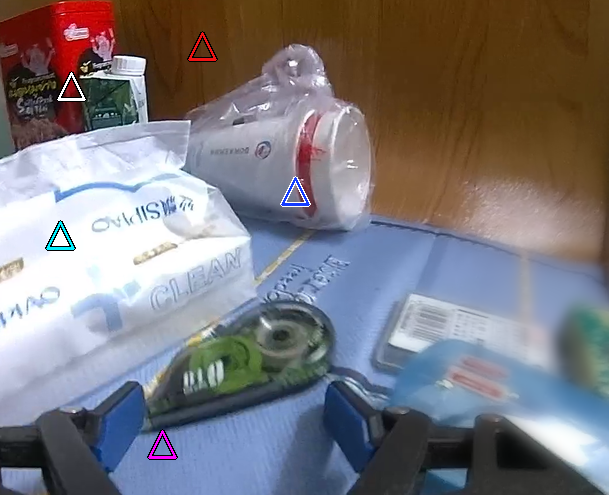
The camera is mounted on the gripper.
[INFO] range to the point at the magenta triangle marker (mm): 142
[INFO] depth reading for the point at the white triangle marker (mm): 300
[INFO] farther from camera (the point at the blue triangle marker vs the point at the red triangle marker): point at the red triangle marker
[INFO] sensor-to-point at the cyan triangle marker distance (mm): 161
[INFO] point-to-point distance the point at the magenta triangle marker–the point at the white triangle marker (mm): 297
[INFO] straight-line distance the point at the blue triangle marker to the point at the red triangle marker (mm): 199
